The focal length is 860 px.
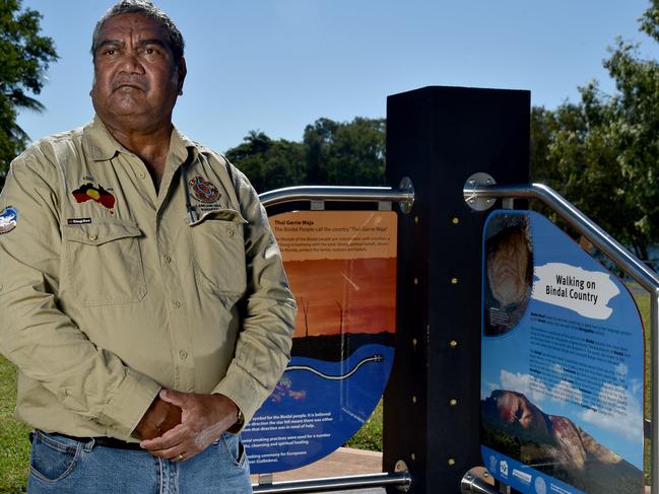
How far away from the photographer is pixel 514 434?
3.05 m

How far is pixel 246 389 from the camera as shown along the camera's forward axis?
207cm

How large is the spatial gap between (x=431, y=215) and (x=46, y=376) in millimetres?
1635

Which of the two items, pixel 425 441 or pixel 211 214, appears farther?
pixel 425 441

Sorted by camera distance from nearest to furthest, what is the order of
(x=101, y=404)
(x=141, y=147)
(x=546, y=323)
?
(x=101, y=404) < (x=141, y=147) < (x=546, y=323)

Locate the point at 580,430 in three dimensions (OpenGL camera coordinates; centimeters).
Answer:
(80, -59, -274)

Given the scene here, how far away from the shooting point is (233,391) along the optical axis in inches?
80.5

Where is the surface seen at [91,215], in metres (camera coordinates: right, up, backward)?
(-0.55, 0.07, -1.98)

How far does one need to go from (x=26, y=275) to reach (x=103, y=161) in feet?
1.14

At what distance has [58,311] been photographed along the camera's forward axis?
74.9 inches

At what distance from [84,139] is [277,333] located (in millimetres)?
682

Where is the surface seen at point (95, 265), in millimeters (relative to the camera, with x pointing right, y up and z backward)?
(-531, -42, -1956)

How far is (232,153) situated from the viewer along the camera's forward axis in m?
59.1

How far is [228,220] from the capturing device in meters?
2.21

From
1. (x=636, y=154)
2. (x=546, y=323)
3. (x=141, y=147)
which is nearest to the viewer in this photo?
(x=141, y=147)

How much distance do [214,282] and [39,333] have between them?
432mm

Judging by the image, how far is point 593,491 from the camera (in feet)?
8.87

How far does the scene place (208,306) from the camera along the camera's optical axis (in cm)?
207

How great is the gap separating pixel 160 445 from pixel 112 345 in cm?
25

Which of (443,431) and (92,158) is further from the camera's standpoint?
(443,431)

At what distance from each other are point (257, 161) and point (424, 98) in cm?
5842

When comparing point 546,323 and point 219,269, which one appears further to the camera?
point 546,323

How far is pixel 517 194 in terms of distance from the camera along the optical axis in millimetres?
3021
